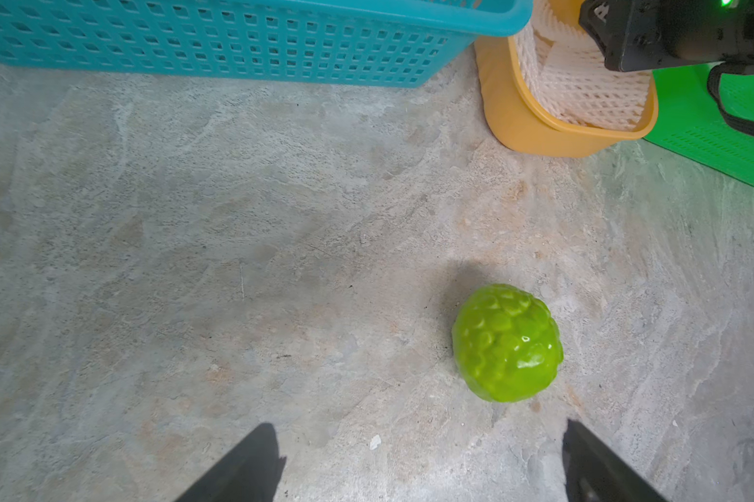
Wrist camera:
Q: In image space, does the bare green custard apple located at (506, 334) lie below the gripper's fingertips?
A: No.
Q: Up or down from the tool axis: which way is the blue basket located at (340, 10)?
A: In gripper coordinates, the vertical direction toward the blue basket located at (340, 10) is up.
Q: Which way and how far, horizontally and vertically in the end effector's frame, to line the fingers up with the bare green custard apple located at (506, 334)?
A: Go 52 mm to the right and 49 mm down.
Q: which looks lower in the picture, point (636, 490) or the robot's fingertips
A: In the picture, point (636, 490) appears lower than the robot's fingertips.
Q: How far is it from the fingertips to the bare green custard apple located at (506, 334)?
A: It measures 119 mm.
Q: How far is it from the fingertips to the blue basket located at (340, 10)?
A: It measures 176 mm.
